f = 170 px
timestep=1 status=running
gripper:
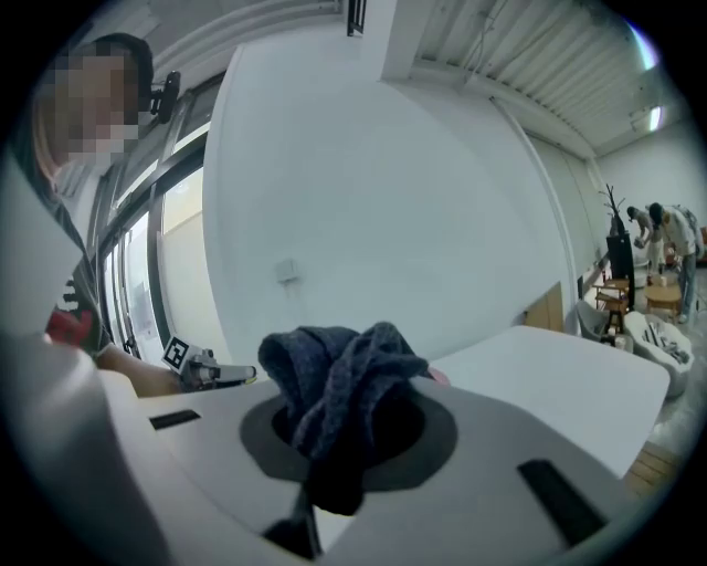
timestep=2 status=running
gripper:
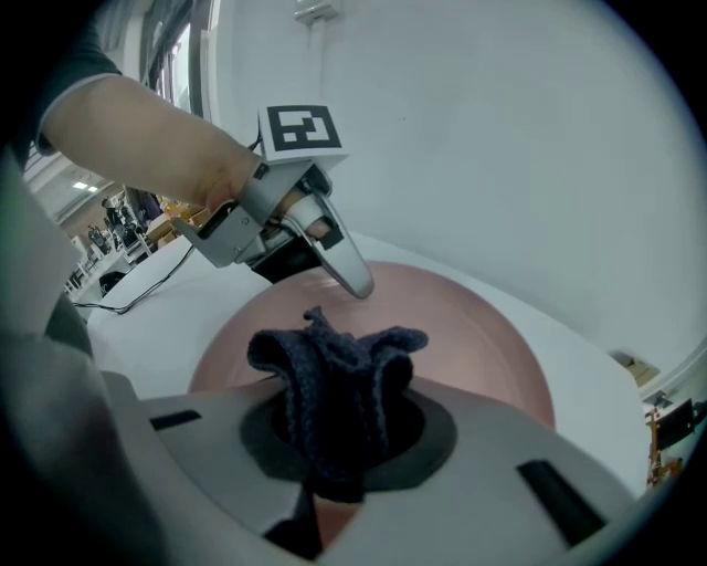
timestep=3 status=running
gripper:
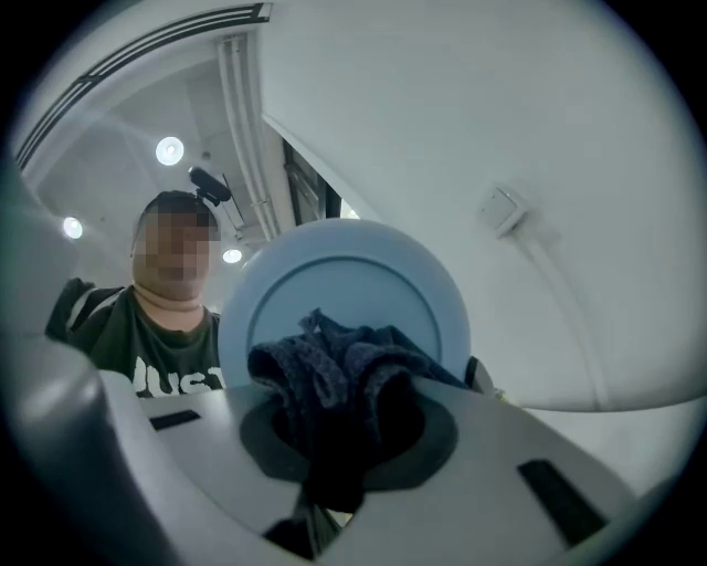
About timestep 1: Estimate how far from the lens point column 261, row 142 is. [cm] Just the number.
66.9
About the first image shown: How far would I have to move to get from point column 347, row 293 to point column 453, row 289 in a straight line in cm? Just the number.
48.3
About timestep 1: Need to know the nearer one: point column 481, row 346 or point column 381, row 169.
point column 481, row 346
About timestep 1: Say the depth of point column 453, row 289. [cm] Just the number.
70.3
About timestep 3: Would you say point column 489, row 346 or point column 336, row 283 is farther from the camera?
point column 489, row 346
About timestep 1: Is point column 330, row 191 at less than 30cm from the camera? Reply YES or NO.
NO.
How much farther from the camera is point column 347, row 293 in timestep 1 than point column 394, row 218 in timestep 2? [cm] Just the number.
33.9
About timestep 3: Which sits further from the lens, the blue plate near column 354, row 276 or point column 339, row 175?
point column 339, row 175
